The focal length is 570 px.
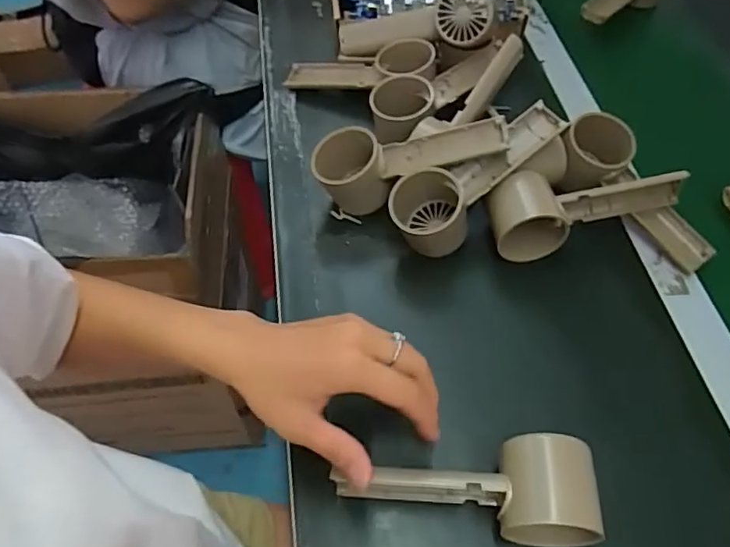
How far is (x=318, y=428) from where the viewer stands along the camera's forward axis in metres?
0.316

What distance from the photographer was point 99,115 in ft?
2.858

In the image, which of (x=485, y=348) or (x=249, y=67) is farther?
(x=249, y=67)

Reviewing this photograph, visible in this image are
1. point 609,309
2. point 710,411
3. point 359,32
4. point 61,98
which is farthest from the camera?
point 61,98

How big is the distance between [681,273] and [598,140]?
0.436 feet

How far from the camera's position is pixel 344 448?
1.033 feet

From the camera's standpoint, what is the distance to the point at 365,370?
317mm

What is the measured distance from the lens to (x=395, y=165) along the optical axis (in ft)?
1.572

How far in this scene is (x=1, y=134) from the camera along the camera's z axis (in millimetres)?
871

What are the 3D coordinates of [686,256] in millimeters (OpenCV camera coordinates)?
(270, -14, 465)

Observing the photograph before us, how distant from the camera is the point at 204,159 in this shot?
0.860m

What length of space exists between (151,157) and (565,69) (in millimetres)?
639

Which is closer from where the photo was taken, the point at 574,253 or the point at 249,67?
the point at 574,253

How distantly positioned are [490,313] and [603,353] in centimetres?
9.0

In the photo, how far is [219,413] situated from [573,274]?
0.667 metres

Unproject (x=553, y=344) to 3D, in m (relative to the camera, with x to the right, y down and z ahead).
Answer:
(0.147, 0.055, 0.436)

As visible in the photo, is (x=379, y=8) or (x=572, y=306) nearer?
(x=572, y=306)

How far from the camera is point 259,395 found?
32.0cm

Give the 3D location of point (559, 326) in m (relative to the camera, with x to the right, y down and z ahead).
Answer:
(0.155, 0.042, 0.444)

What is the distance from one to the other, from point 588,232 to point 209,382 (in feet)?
2.073

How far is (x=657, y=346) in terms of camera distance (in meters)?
0.426

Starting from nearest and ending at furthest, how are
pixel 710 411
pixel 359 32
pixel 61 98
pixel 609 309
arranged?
pixel 710 411
pixel 609 309
pixel 359 32
pixel 61 98

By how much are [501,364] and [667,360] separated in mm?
124
